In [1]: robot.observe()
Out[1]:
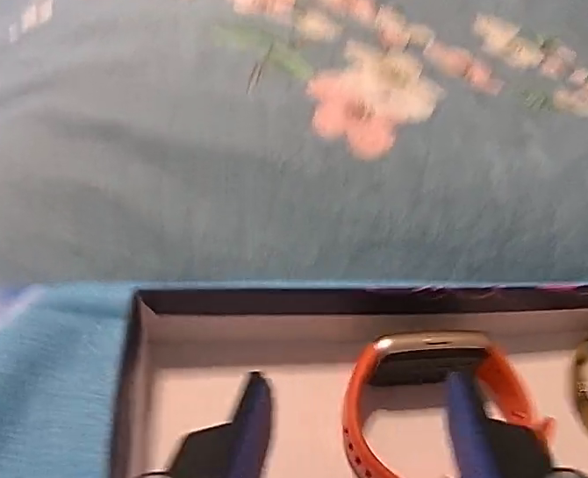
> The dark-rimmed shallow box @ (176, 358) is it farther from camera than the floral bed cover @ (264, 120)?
nope
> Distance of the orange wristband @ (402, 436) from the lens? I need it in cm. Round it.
about 17 centimetres
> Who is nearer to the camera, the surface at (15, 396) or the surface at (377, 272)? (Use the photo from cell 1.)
the surface at (15, 396)
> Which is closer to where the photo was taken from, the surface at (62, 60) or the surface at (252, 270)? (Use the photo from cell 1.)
the surface at (252, 270)
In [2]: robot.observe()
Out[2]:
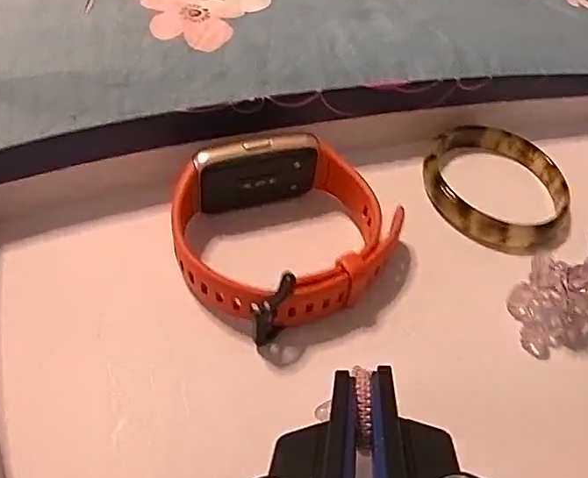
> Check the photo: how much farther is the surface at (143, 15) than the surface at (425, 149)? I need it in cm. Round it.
about 16 centimetres
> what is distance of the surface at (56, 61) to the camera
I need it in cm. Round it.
about 33 centimetres
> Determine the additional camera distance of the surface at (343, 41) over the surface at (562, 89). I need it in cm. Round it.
about 17 centimetres
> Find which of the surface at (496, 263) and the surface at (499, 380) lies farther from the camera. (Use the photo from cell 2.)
the surface at (496, 263)
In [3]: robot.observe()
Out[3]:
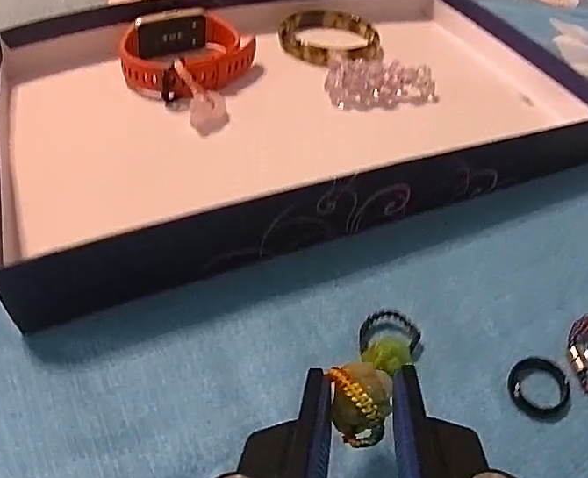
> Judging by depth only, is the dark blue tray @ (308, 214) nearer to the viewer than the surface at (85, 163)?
yep
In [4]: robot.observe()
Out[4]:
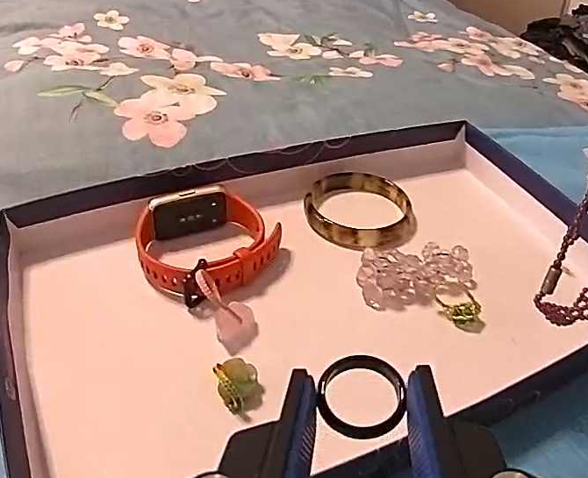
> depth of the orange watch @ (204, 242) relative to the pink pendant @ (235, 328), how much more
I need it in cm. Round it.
about 5 centimetres
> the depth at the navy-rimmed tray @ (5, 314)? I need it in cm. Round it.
about 21 centimetres
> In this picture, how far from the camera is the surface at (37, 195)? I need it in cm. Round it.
about 42 centimetres
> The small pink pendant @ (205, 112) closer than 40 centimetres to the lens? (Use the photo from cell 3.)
yep
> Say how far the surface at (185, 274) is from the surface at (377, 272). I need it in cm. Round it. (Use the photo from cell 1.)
about 11 centimetres
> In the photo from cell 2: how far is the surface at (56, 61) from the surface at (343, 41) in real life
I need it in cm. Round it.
about 22 centimetres
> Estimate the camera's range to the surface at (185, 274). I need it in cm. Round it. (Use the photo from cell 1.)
about 30 centimetres
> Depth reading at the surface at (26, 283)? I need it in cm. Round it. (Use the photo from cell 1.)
about 28 centimetres
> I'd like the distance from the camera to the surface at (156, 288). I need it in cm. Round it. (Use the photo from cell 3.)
about 18 centimetres
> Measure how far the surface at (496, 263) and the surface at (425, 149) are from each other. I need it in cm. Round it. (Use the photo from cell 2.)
about 6 centimetres
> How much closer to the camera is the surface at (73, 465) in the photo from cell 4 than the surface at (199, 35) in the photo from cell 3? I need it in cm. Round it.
11 centimetres
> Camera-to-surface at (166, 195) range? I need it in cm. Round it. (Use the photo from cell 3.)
about 21 centimetres
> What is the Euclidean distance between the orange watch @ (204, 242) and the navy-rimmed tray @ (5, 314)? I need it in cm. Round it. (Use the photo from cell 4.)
about 11 centimetres
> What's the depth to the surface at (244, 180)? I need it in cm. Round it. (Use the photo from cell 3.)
about 22 centimetres
